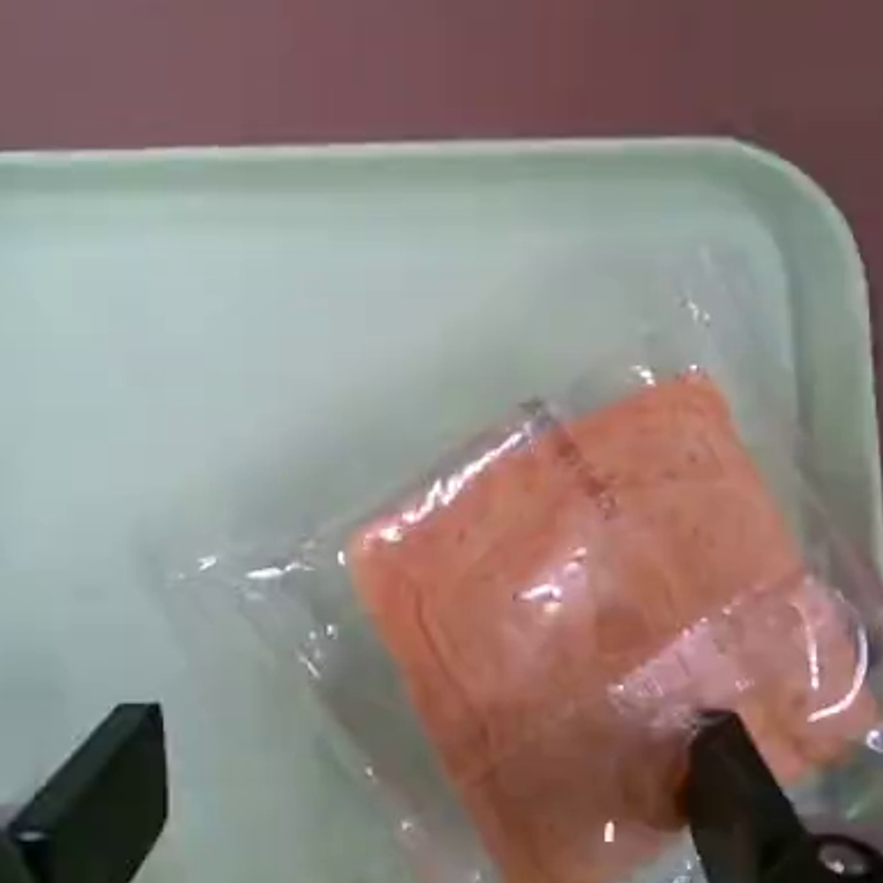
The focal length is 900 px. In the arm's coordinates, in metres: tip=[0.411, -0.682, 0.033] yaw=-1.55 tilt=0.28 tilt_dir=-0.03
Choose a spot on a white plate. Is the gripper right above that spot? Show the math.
White plate: pixel (12, 359)
Going straight down, the gripper lands at: (432, 720)
Error right in the picture ≈ -0.098 m
Error up in the picture ≈ 0.073 m
Picture right, in the arm's axes = (cos(yaw), sin(yaw)) = (cos(-1.55), sin(-1.55)) = (0.021, -1.000)
Picture up, in the arm's axes = (-sin(yaw), cos(yaw)) = (1.000, 0.021)
Move = error right · picture right + error up · picture up = -0.098 · (0.021, -1.000) + 0.073 · (1.000, 0.021) = (0.071, 0.100) m
Goal = tip + move = (0.411, -0.682) + (0.071, 0.100) = (0.482, -0.582) m
Length of the move = √(0.071² + 0.100²) = 0.123 m
Lined up (within 0.02 m)? 0.123 ≥ 0.02, so no
